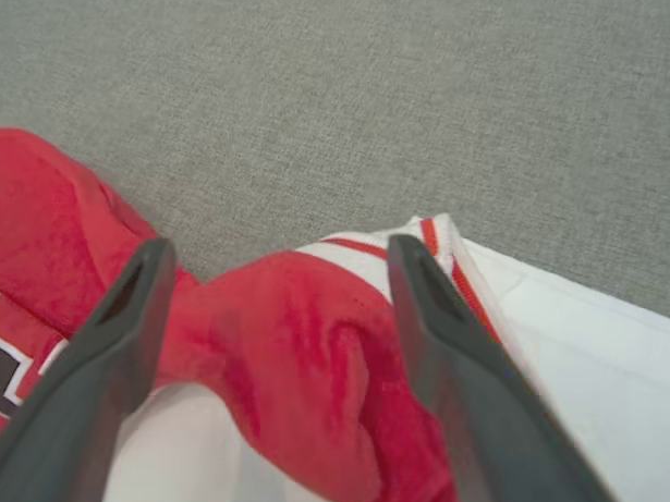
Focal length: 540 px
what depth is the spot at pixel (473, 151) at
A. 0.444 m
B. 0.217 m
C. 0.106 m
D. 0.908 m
B. 0.217 m
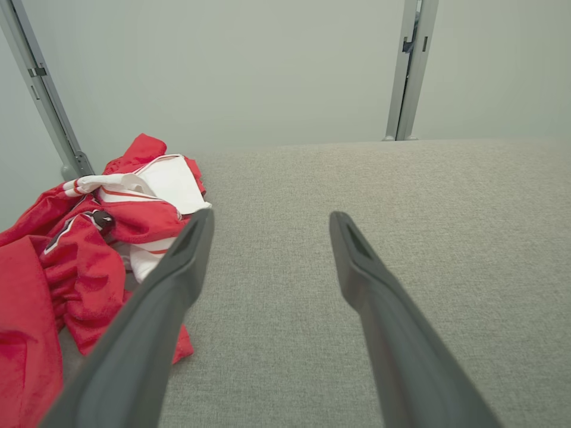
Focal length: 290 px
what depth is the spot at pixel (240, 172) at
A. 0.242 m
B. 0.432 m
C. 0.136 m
B. 0.432 m
